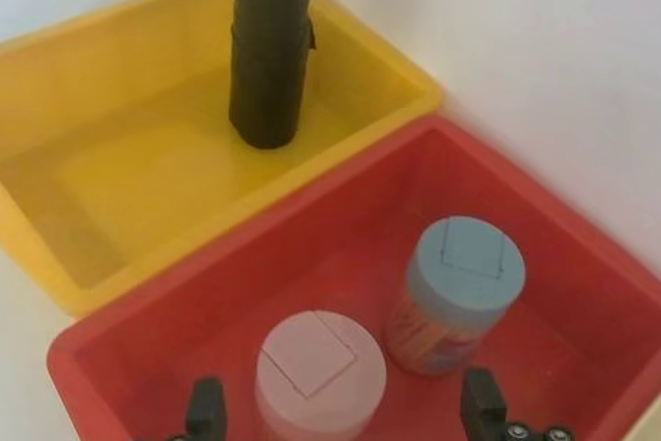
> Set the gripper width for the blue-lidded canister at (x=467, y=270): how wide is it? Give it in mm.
Around 44 mm across.
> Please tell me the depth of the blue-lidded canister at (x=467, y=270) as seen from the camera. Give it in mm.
Around 245 mm.
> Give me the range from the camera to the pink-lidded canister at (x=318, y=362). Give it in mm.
It's about 214 mm away.
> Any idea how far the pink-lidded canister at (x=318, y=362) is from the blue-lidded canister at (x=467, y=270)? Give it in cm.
Somewhere around 7.9 cm.
